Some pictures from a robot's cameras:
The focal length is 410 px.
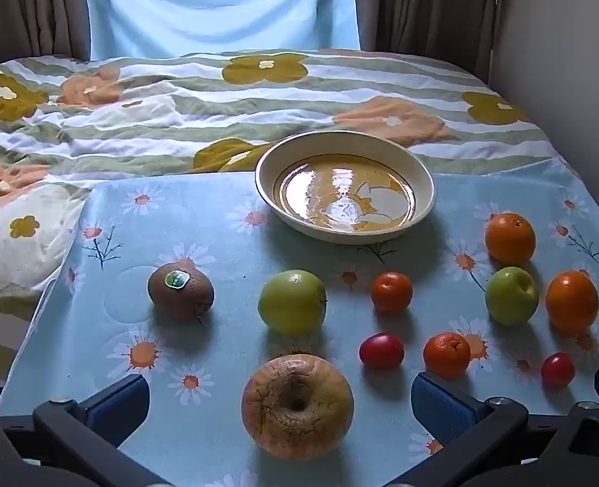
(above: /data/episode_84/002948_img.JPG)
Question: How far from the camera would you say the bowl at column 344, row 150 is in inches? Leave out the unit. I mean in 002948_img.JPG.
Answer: 20.2

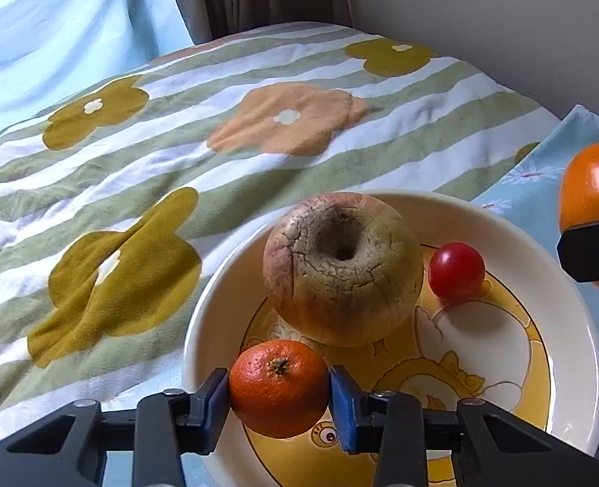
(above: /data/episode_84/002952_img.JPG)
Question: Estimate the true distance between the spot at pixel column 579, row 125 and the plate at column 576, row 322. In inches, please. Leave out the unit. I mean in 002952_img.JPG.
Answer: 11.5

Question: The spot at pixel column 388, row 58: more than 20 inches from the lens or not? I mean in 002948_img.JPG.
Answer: yep

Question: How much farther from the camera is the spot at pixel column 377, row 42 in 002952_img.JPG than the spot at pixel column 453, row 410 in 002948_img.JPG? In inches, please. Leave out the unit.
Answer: 32.9

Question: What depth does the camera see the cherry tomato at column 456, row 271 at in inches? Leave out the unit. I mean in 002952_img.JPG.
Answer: 7.8

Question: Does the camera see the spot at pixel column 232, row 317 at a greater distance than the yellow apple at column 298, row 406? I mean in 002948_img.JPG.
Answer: yep

